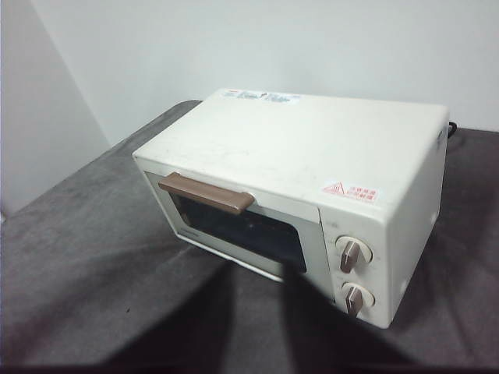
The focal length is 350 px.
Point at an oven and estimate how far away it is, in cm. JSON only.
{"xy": [312, 155], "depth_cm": 39.3}
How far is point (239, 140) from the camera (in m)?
0.46
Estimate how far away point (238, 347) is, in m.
0.45
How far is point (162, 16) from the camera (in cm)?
91.3
